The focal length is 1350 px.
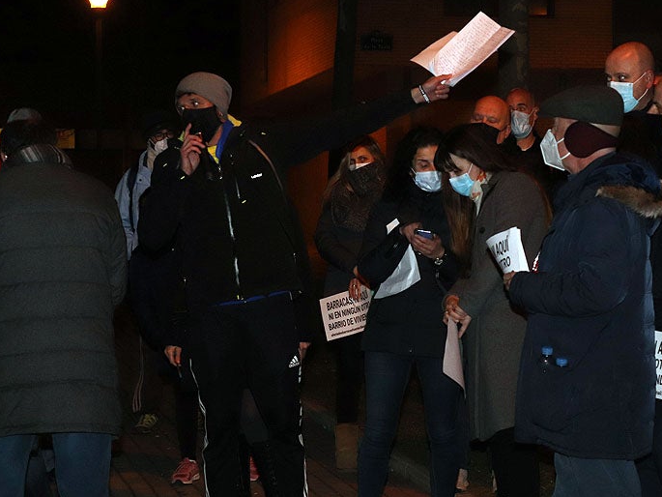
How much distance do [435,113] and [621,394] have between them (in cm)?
2268

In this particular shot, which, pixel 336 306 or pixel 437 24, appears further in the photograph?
pixel 437 24

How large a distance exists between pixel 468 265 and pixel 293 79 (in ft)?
81.5

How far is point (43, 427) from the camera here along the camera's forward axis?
18.1ft

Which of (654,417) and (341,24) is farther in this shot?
(341,24)

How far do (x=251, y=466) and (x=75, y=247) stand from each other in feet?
13.7

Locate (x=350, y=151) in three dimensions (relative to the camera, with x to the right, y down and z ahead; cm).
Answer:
(13, -64, 891)

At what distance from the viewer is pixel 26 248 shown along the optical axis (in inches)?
219

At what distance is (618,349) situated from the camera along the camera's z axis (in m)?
5.28

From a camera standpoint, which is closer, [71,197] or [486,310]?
[71,197]

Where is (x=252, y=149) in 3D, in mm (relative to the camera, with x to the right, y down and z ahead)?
(-394, -499, 6824)

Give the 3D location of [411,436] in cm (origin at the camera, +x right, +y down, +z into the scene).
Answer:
(63, 148, 1066)

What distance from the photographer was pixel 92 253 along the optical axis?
568 cm

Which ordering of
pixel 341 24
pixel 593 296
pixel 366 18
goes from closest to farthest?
pixel 593 296 → pixel 341 24 → pixel 366 18

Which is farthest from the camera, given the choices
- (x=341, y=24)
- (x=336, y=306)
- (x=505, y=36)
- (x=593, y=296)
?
(x=341, y=24)

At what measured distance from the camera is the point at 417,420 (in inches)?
451

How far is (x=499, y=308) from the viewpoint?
22.2 feet

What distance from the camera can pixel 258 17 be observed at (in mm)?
36990

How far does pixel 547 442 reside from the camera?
17.6 ft

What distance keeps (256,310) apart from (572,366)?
1983mm

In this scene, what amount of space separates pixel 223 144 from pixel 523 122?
3.34m

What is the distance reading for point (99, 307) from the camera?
5.71 metres

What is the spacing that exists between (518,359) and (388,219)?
1137 mm
